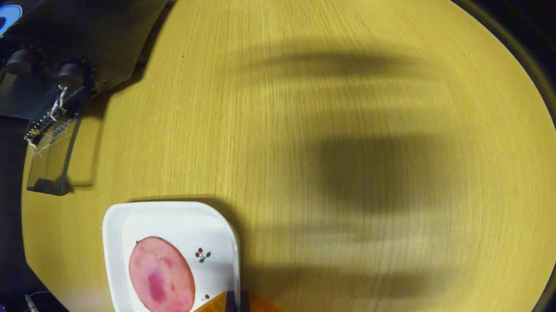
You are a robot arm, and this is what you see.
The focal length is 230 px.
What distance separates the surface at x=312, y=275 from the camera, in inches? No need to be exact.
5in

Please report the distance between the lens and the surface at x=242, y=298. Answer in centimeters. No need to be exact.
11cm

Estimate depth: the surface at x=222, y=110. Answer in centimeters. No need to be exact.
17cm

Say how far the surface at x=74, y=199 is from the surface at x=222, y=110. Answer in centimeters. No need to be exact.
26cm

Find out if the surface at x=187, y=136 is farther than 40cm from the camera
nope

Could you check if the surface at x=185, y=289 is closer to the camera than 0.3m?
yep

